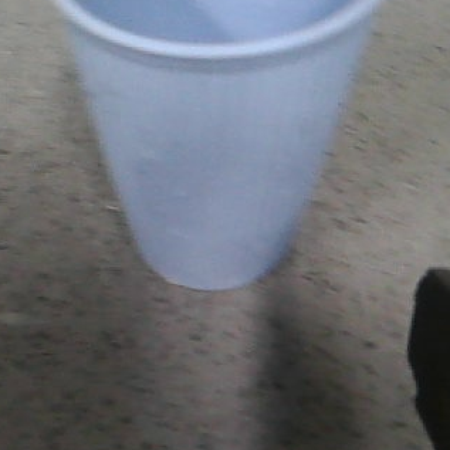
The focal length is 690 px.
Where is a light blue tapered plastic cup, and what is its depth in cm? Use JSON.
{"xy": [217, 77], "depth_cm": 14.3}
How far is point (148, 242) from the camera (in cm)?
21.2
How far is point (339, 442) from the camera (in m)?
0.187
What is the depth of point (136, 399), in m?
0.197
